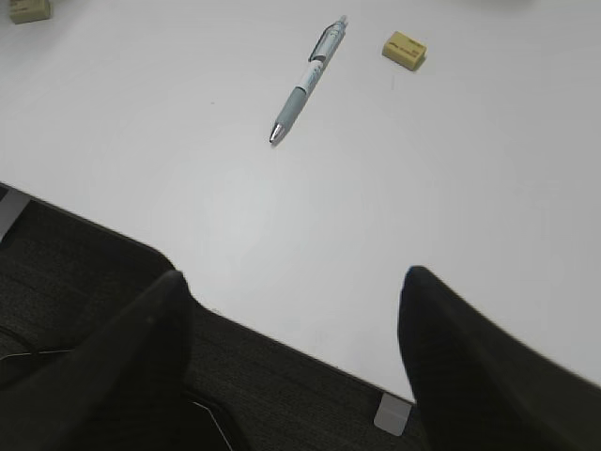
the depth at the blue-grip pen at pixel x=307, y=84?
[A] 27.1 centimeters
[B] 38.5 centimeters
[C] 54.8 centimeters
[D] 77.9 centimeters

B

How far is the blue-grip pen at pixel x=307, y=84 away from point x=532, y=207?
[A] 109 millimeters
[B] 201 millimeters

B

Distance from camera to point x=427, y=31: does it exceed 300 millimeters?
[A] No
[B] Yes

B

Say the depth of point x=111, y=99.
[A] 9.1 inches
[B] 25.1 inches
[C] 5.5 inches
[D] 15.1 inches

D

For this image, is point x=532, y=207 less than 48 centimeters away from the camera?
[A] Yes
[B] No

A

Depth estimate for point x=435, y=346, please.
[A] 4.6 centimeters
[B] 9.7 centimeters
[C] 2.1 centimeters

B

